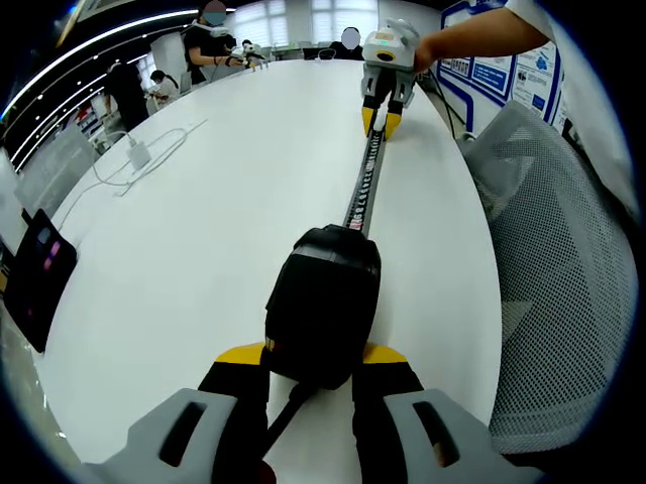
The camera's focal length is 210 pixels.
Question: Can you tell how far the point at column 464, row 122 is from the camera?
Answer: about 203.4 centimetres

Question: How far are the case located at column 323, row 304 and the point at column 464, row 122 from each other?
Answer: about 327.7 centimetres

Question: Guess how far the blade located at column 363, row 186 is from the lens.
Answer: about 22.5 centimetres

